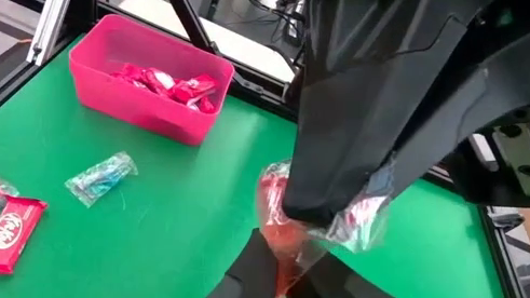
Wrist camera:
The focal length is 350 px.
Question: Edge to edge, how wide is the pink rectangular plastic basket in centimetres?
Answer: 19.5 cm

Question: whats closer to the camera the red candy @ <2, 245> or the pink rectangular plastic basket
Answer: the red candy

